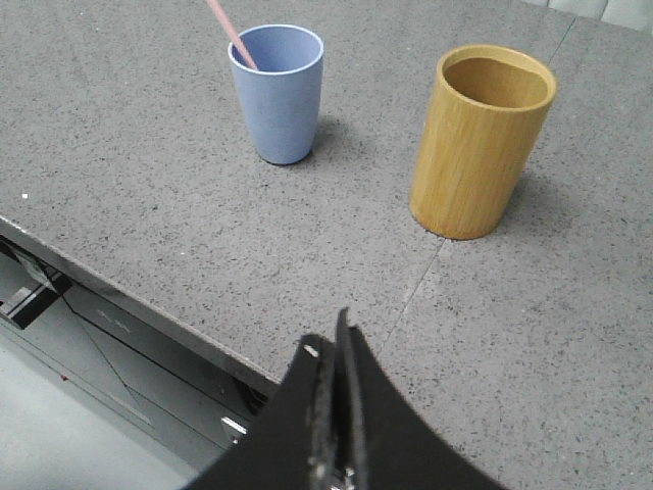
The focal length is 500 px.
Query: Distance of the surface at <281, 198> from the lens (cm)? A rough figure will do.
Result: 45cm.
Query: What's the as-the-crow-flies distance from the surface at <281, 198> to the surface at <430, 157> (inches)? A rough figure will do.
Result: 5in.
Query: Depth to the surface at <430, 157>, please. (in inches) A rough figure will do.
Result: 15in.
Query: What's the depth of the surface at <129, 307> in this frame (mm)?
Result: 397mm.
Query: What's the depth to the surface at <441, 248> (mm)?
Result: 414mm.
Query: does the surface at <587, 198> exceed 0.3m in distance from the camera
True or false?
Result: True.
